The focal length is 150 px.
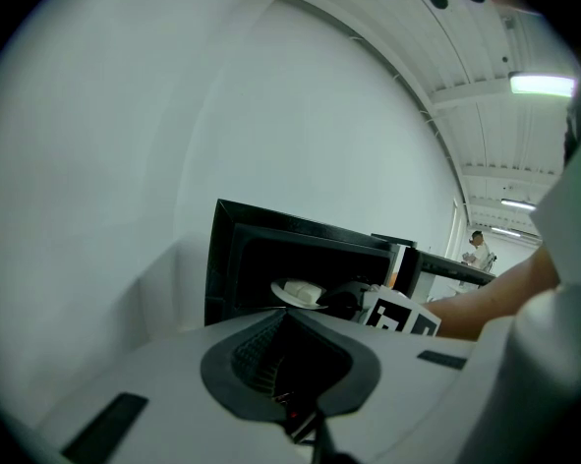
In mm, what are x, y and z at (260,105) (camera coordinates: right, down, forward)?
(-131, -561, 539)

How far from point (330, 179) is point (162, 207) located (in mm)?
755

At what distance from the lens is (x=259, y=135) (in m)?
0.561

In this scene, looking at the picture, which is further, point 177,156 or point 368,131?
point 368,131

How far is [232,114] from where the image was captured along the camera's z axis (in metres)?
0.502

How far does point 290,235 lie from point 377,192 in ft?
3.101

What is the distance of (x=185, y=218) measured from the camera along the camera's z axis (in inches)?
19.77

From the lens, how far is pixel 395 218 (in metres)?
1.009

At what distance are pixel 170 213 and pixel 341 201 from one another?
793mm

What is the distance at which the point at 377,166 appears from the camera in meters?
0.853

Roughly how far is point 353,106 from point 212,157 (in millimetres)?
895

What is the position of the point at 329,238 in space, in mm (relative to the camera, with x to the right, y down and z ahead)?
(53, 8, 196)

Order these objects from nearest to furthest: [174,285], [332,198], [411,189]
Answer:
[174,285] → [332,198] → [411,189]

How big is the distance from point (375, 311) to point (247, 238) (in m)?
0.176

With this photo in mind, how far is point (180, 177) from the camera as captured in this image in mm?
463

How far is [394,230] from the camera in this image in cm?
102.7

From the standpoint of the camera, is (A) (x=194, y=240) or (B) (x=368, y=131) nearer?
(A) (x=194, y=240)

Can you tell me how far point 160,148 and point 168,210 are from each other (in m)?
0.238

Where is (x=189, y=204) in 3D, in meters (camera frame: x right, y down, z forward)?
(-0.387, -0.107, 0.500)

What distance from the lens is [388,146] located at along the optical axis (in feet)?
2.906

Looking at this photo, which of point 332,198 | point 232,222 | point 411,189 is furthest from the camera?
point 411,189

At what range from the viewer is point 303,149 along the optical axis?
648mm

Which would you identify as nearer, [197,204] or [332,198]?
[197,204]
